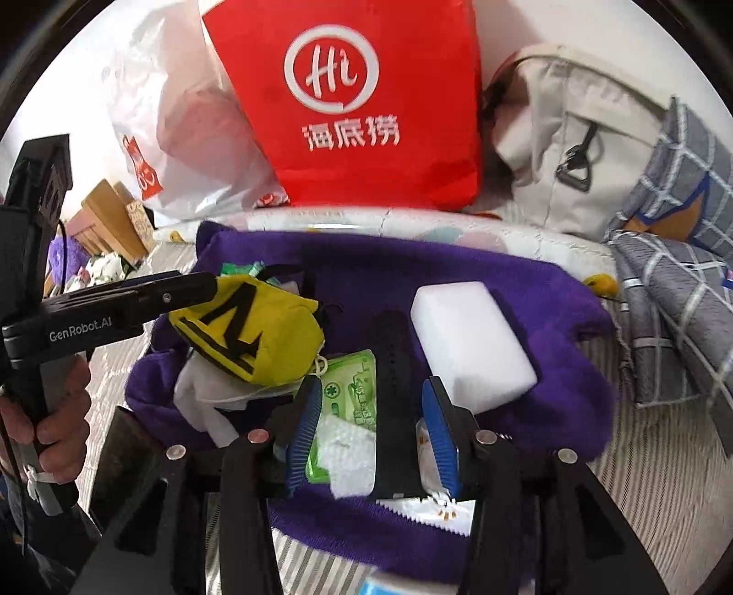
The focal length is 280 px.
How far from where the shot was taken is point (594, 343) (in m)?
0.17

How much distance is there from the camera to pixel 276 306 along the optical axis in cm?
17.8

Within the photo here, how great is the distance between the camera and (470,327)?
0.16 meters

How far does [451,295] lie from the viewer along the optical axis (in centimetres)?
17.1

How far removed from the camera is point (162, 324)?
219 millimetres

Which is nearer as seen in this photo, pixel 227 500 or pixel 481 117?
pixel 227 500

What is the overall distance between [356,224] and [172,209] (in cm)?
27.2

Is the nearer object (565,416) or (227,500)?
(227,500)

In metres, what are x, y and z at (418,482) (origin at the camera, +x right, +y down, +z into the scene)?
(0.023, 0.083, 0.118)

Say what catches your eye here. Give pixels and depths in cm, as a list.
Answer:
- white sponge block (472, 339): 15.2 cm
- pouch (248, 334): 16.2 cm
- beige backpack (573, 137): 15.3 cm
- black strap (394, 366): 16.9 cm

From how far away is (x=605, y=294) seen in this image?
16.9 cm

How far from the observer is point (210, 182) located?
0.27 metres

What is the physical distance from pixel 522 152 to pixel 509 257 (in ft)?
0.36

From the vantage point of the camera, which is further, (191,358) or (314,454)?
(191,358)

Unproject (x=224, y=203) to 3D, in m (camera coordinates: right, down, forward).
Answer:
(-0.184, -0.133, 0.298)

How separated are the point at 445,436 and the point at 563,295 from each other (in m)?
0.13

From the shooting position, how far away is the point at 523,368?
0.14 meters
